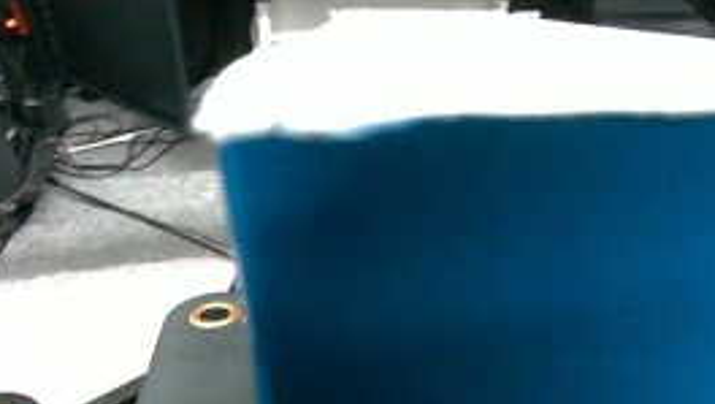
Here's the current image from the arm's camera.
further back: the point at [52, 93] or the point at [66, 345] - the point at [52, 93]
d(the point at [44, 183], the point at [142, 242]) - 1 foot
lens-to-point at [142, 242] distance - 5 feet
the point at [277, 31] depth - 6 feet
